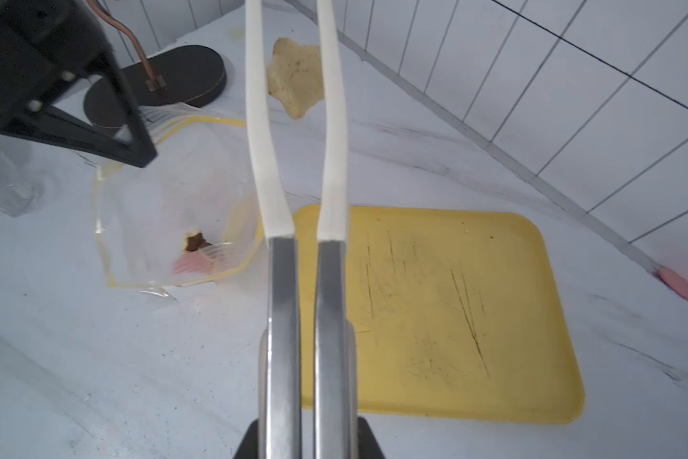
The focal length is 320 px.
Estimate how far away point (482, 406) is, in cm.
32.2
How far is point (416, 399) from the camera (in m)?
0.324
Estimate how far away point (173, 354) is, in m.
0.342
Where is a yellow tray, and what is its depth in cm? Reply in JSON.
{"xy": [453, 303], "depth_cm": 36.7}
